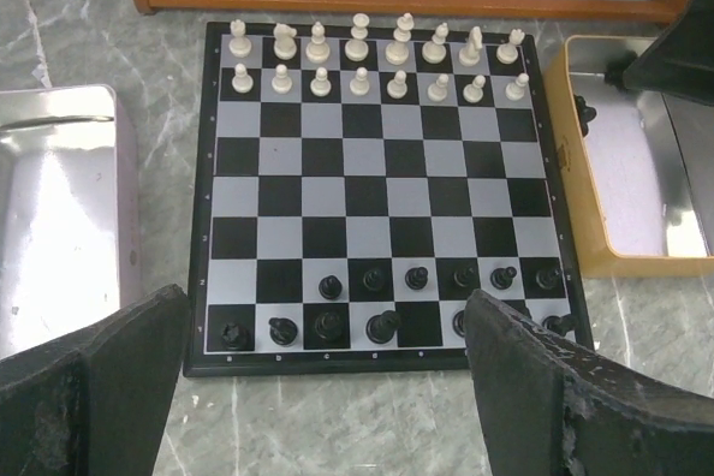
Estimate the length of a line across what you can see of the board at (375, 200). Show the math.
Actual size: about 27.7 cm
Edge pixels: (196, 200), (564, 200)
Apparent size = 564 - 196 = 368 px
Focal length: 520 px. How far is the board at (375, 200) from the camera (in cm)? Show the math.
Distance from the camera = focal length * actual size / apparent size = 520 * 27.7 / 368 = 39.1 cm
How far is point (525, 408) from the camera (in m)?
0.096
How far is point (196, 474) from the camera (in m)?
0.327
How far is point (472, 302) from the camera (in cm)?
14.0
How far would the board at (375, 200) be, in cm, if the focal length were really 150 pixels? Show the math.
Distance from the camera = focal length * actual size / apparent size = 150 * 27.7 / 368 = 11.3 cm
